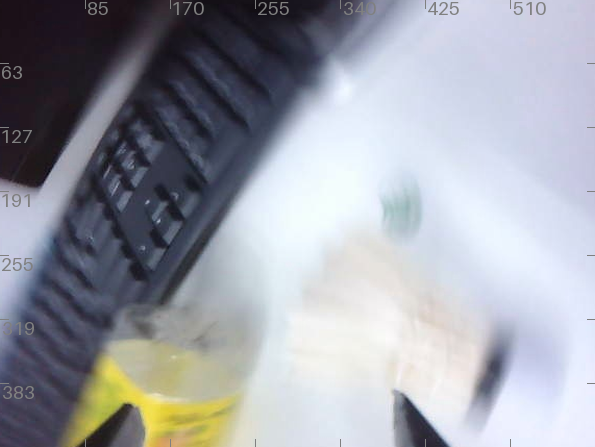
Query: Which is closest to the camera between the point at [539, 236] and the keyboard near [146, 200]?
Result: the point at [539, 236]
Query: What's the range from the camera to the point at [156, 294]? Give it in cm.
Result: 27.2 cm
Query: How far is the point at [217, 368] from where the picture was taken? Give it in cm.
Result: 23.4 cm
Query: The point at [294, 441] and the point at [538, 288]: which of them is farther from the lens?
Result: the point at [294, 441]
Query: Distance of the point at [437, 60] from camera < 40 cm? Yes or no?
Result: yes
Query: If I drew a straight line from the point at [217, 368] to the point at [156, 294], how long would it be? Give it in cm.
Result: 6.3 cm
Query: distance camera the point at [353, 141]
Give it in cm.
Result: 22.5 cm
